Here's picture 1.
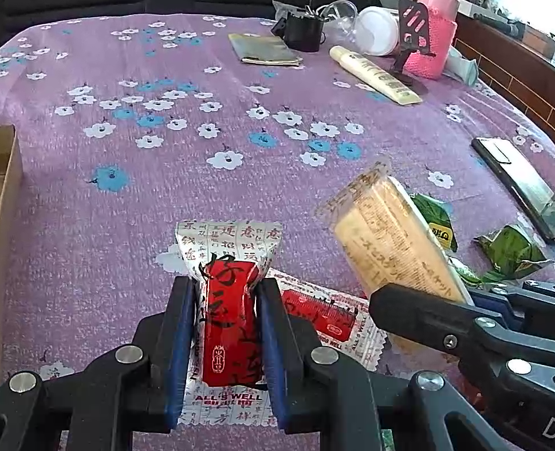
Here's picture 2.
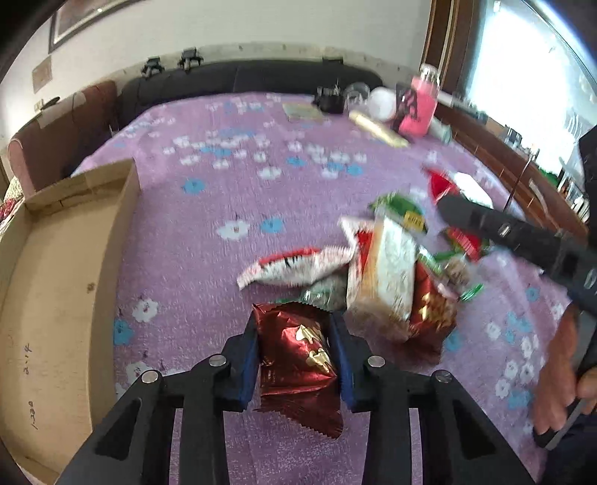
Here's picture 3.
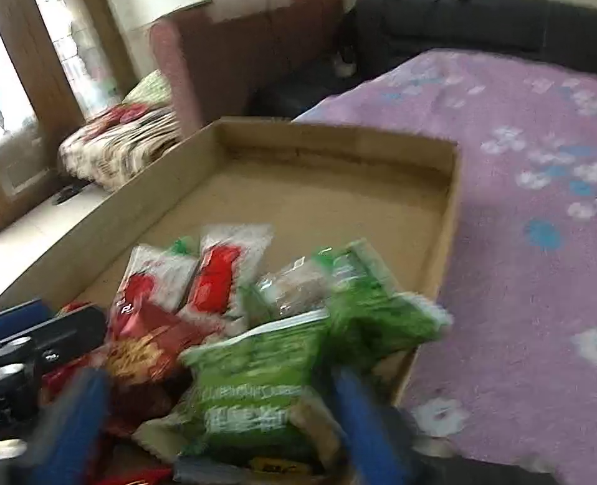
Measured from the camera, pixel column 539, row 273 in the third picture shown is 7.4 inches away.
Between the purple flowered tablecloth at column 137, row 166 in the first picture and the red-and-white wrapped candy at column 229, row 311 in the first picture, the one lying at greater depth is the purple flowered tablecloth.
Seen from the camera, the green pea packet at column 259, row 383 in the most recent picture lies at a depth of 4.3 inches.
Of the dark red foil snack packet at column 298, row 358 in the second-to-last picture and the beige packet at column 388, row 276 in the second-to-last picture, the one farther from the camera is the beige packet.
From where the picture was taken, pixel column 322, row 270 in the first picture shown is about 8.0 inches away.
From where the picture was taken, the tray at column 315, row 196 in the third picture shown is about 10.5 inches away.
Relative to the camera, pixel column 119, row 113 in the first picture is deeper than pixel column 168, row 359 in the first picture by 7.9 inches.
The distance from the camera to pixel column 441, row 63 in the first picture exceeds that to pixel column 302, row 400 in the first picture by 16.0 inches.
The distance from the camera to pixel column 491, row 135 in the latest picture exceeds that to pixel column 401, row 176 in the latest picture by 2.2 inches.
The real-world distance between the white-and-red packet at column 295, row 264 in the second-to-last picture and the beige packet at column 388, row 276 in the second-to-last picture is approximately 2.3 inches.
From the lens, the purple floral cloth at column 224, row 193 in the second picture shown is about 8.5 inches away.
